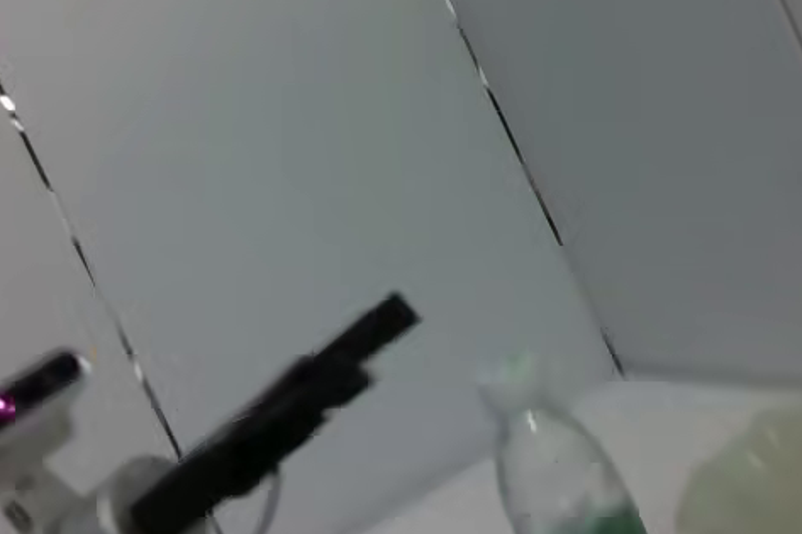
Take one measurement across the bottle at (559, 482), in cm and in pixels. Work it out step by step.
True size ≈ 5.6 cm
Edges: (504, 507), (611, 461)
Size in pixels = √((611 − 504)² + (507 − 461)²) = 116 px
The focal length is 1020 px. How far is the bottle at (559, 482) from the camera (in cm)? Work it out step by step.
Depth = focal length × true size ÷ size in pixels = 1020 × 5.6 ÷ 116 = 49.2 cm
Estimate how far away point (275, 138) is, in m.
0.915
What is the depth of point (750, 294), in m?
0.777
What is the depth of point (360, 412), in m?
0.911
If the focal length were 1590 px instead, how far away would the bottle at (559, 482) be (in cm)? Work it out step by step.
Depth = focal length × true size ÷ size in pixels = 1590 × 5.6 ÷ 116 = 76.8 cm
